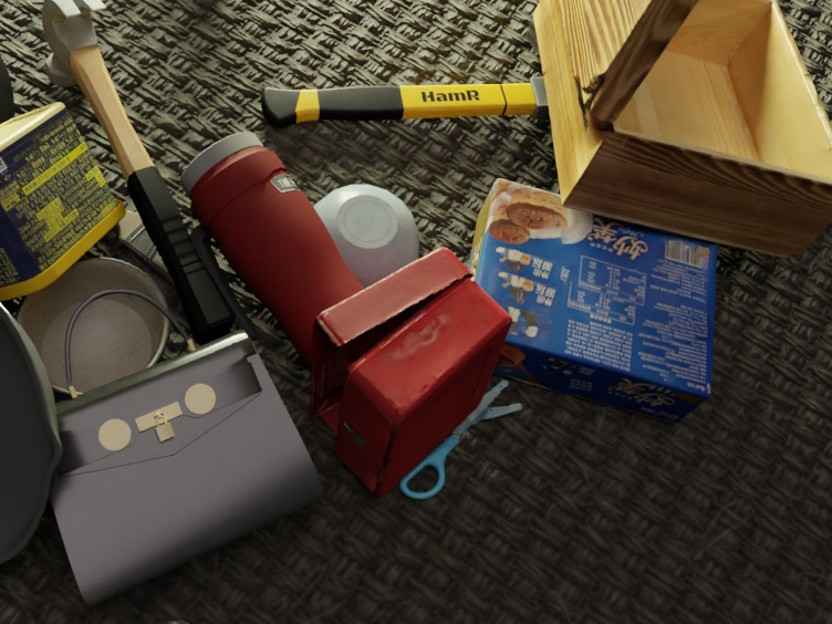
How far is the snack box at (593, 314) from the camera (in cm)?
87.0
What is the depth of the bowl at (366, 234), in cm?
88.6
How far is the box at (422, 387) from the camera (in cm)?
75.6
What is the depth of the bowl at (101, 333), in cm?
79.1
